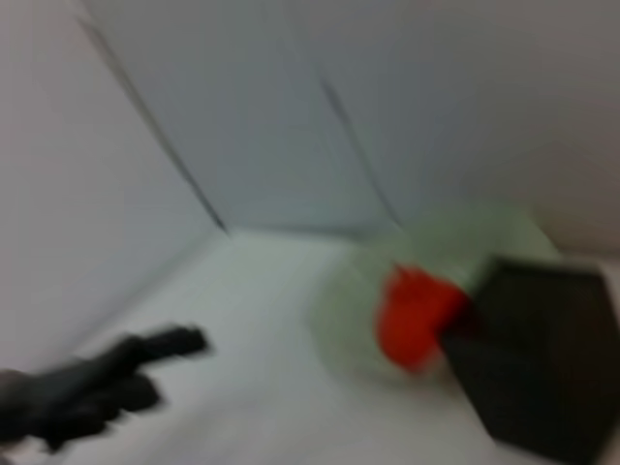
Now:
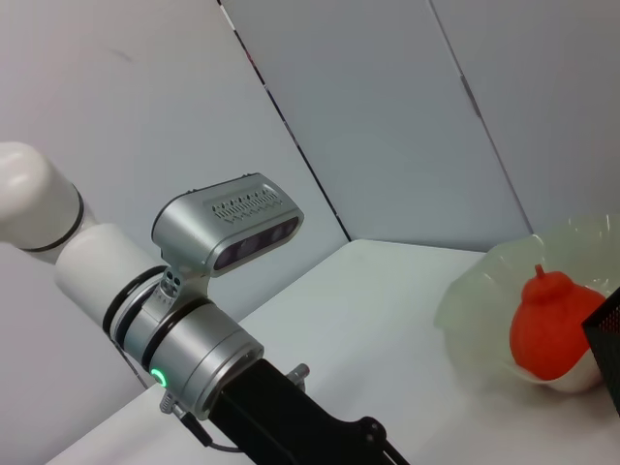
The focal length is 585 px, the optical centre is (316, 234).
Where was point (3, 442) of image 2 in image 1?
out of view
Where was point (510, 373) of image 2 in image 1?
[380, 365]
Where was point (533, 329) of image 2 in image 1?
[397, 327]
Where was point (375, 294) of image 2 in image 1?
[252, 290]
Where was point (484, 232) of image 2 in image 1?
[352, 223]
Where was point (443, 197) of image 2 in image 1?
[311, 190]
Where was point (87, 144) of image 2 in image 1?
out of view
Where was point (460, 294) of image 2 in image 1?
[331, 293]
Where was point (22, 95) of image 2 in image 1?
out of view
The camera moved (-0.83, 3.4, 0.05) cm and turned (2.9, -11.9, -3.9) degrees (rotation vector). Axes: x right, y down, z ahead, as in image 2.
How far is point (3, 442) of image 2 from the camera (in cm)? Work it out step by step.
Same point in image 1: out of view, so can't triangulate
Estimated depth ≈ 80.4 cm
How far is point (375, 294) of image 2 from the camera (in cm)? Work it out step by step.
Same point in image 1: (252, 290)
Lens distortion: small
With the camera's turn undone = (252, 290) rotated by (-2.9, 11.9, 3.9) degrees = (369, 320)
Shift in y = 320 - 294 = 26 px
Pixels from centre = 320 - 234 = 86 px
Depth = (focal length × move down - pixels from centre × move ahead) / shift = (585 × 3.4 - 86 × 0.05) / 26 = (1989 - 4.3) / 26 = 1984.7 / 26 = 76.3 cm
